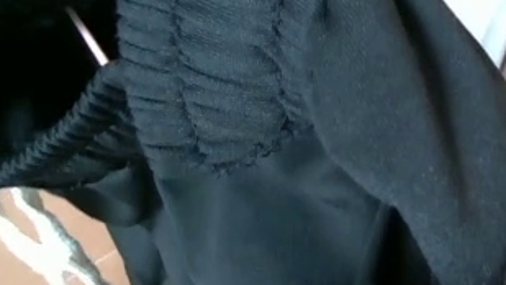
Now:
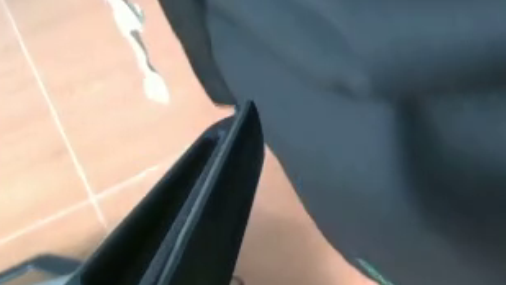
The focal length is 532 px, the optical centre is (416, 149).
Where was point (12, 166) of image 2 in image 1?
out of view
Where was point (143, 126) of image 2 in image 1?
out of view
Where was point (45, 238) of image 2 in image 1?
out of view
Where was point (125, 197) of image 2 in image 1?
out of view
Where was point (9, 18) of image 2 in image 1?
out of view
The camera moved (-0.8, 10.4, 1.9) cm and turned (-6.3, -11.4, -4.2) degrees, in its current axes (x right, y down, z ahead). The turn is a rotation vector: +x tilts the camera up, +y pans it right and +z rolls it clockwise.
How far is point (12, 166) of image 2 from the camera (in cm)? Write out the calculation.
Match in image 1: out of view, so can't triangulate
Estimated depth: about 115.8 cm
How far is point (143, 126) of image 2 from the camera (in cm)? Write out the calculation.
Match in image 1: out of view, so can't triangulate
Estimated depth: about 126.5 cm
